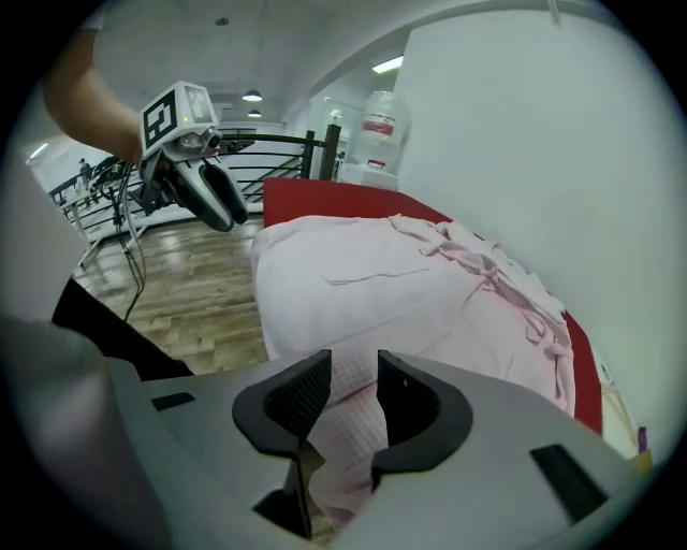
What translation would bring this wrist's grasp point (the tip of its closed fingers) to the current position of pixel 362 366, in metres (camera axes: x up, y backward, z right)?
(-0.016, -0.003, 0.016)

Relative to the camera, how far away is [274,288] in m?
0.16

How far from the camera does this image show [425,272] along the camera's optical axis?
228 mm

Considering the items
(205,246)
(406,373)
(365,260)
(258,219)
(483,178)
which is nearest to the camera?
(406,373)

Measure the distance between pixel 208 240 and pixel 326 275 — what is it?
1.89m

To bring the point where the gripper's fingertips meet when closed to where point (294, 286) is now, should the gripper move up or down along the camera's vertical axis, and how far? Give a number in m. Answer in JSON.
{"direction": "up", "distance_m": 0.040}

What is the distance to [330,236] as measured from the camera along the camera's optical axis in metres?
0.25

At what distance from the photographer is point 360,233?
0.923 ft

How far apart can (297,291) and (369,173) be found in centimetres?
86.7

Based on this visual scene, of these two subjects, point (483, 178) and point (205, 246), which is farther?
point (205, 246)

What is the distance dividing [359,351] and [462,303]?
6.24 inches

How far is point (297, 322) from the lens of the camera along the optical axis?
0.13m

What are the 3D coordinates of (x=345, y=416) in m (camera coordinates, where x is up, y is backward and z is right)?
(-0.092, -0.085, -0.003)

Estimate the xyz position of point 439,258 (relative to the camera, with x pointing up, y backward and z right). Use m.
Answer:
(0.027, -0.276, 0.164)

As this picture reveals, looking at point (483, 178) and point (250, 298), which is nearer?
point (483, 178)

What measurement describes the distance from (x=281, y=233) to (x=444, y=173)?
0.85 metres

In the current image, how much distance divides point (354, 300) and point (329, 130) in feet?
8.07

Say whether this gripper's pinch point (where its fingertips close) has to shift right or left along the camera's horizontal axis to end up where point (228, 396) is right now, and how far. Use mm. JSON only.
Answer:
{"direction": "left", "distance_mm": 41}

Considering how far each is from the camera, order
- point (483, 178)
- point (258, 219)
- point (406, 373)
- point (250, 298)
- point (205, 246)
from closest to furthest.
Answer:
point (406, 373) < point (483, 178) < point (250, 298) < point (205, 246) < point (258, 219)

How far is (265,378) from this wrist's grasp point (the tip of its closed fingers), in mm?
53

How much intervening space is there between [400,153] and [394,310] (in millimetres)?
1108

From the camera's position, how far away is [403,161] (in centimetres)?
87.5

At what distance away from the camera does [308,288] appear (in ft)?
0.53

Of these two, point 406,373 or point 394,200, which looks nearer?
point 406,373

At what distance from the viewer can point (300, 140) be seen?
1.68 meters

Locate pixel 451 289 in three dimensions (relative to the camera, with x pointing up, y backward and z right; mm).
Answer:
(-23, -203, 140)

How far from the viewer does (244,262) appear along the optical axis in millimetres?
1233
